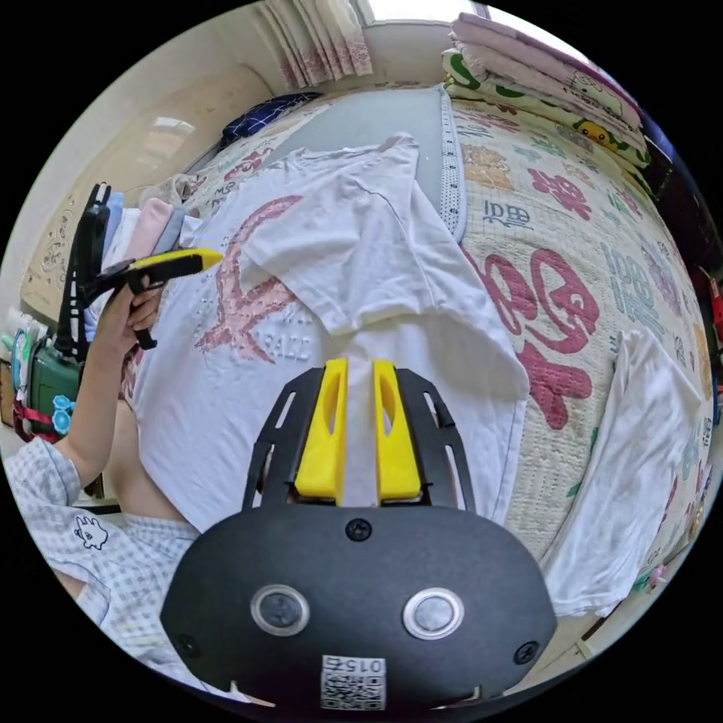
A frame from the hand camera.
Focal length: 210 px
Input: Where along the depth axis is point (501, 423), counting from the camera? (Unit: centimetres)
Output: 19.8 centimetres
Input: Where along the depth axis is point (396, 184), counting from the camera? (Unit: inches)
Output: 10.7 inches
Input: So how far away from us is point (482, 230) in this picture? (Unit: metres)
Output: 0.245 metres
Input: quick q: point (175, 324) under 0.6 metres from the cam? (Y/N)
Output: Y
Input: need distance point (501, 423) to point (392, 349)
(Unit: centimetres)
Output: 14.8 centimetres
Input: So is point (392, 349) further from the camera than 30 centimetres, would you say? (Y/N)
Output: N
